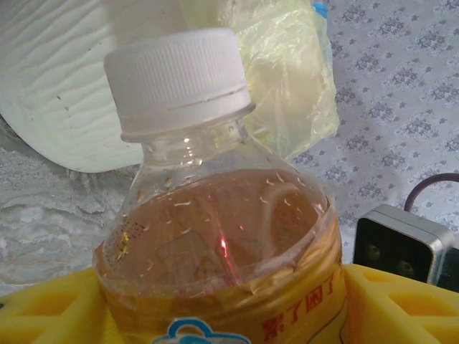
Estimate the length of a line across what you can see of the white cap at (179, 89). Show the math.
Physical span ≈ 2.3 cm
Endpoints: (165, 36), (189, 126)
Span in pixels = √((189 − 165)² + (126 − 36)²) = 93 px
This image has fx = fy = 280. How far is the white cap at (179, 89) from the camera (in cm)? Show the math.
Distance from the camera = focal length × physical span / span in pixels = 280 × 2.3 / 93 = 6.9 cm
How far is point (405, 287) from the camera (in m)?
0.071
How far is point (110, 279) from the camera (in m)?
0.065
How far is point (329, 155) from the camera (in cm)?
68.6
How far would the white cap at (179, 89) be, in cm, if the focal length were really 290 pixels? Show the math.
Distance from the camera = focal length × physical span / span in pixels = 290 × 2.3 / 93 = 7.2 cm
